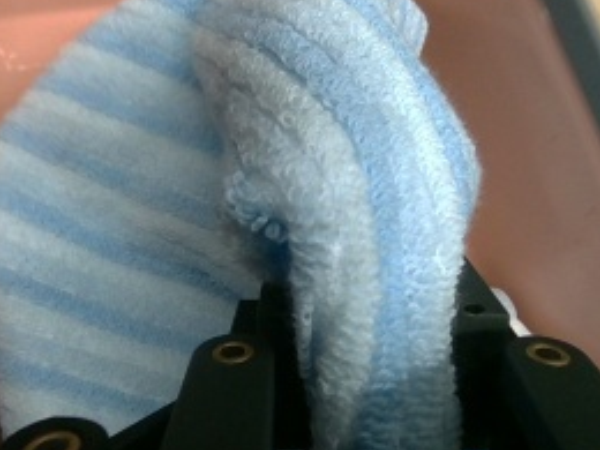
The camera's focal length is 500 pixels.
What's the camera depth reading for pixel (x=17, y=33)? I need it in mm. Answer in JSON. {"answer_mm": 187}
Pixel (x=504, y=391) — depth? I need it in mm. Answer in JSON. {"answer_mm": 70}
Length of the straight line joining pixel (x=319, y=303) and pixel (x=504, y=391)? I need it in mm. Answer in JSON. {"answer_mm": 30}
